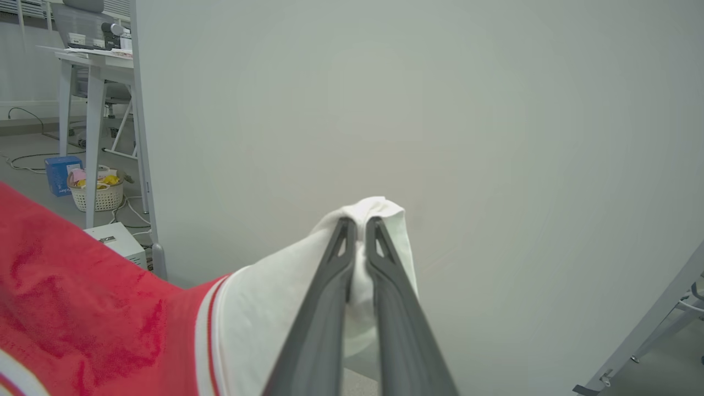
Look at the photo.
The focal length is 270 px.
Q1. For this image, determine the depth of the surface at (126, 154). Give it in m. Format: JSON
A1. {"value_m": 2.070}

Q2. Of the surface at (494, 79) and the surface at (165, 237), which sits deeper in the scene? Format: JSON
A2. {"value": "surface at (165, 237)"}

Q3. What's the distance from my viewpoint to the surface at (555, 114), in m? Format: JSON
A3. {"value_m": 0.387}

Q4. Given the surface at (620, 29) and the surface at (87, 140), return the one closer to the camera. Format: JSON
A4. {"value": "surface at (620, 29)"}

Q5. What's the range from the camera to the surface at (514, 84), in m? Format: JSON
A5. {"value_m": 0.395}

